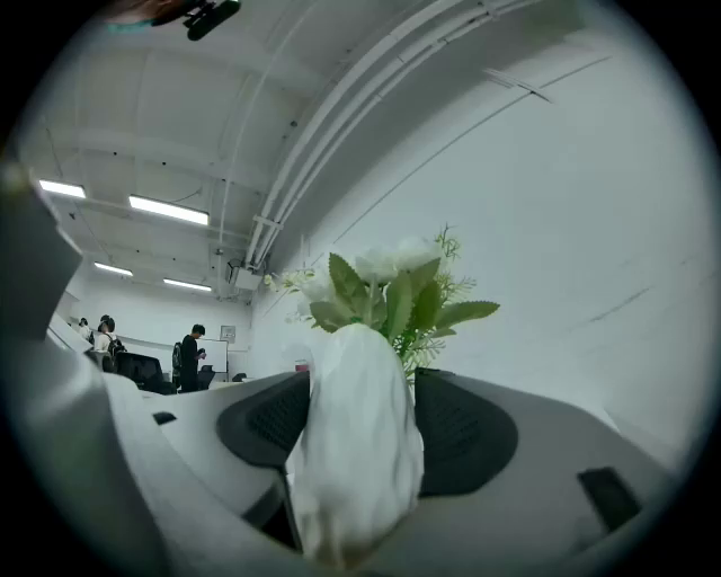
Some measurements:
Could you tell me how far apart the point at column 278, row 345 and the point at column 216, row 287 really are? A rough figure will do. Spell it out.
three hundred eighty-four centimetres
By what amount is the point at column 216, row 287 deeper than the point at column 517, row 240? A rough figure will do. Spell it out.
three hundred eighty-nine centimetres
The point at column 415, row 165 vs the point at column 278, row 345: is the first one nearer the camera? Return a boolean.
true
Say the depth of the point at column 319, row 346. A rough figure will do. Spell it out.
one hundred fifty-nine centimetres
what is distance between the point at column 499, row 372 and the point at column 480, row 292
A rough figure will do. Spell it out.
thirty-five centimetres
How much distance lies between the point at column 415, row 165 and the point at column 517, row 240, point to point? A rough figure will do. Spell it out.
ninety centimetres
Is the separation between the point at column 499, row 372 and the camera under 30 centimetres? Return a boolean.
false
